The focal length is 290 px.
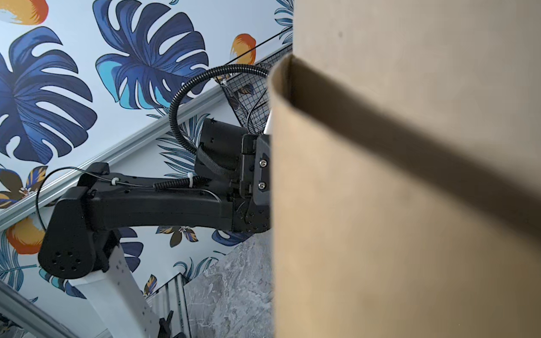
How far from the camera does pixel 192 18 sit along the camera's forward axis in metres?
0.700

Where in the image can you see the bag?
[476,232]

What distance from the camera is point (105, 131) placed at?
0.703 meters

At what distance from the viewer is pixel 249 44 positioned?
0.762 metres

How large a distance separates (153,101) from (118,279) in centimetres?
40.7

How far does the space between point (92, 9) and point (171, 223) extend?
0.492 meters

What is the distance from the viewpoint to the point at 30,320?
29.28 inches

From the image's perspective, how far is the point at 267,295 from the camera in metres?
0.684

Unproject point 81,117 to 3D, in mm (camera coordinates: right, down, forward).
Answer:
(-411, -105, 678)

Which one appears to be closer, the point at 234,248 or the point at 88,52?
the point at 88,52

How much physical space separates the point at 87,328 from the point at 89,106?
0.553m

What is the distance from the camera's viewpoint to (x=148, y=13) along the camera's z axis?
66.8 cm

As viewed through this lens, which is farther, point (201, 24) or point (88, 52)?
point (201, 24)

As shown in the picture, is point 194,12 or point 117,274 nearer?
point 117,274

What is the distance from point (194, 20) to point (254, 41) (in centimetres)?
15.1

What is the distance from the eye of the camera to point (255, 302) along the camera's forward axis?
0.685 metres

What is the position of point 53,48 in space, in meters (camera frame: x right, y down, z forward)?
(-0.432, -0.225, 0.628)

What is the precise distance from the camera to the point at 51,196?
2.223 feet
